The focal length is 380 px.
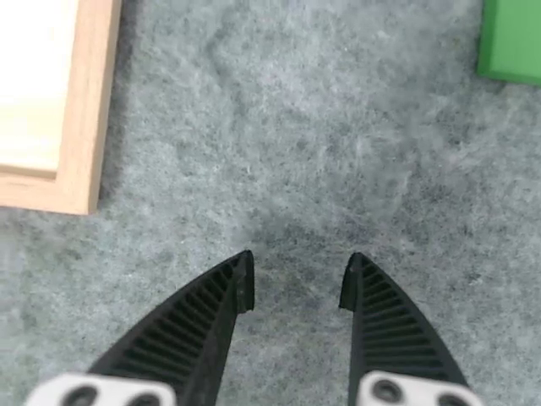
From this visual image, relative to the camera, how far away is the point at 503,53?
0.438ft

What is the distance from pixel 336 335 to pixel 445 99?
0.314 feet

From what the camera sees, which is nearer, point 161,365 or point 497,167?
point 161,365

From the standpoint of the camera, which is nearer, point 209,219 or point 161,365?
point 161,365

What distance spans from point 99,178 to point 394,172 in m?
0.103

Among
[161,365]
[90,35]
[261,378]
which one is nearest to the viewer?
[161,365]

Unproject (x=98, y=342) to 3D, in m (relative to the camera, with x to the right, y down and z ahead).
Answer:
(-0.058, 0.050, 0.134)

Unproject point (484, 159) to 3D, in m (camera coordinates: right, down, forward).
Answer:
(0.082, -0.015, 0.145)

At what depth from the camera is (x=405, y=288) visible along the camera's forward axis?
14.5cm

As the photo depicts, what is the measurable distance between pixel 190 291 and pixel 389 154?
0.086 m

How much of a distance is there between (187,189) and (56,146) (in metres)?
0.044

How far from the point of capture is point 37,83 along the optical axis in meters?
0.124

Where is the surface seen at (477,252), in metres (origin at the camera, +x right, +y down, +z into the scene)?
(0.081, 0.021, 0.147)

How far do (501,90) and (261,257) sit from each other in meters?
0.109

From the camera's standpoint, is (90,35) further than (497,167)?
No

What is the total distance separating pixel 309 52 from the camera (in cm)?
13.6

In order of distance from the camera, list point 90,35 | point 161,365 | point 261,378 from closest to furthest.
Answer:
point 161,365 < point 90,35 < point 261,378

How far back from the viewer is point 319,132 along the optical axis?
0.453 feet

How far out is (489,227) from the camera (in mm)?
147

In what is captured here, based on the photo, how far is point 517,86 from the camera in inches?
5.67

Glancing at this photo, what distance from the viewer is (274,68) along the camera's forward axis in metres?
0.135

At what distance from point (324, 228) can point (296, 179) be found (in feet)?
0.068

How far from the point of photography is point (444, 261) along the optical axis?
14.6 cm
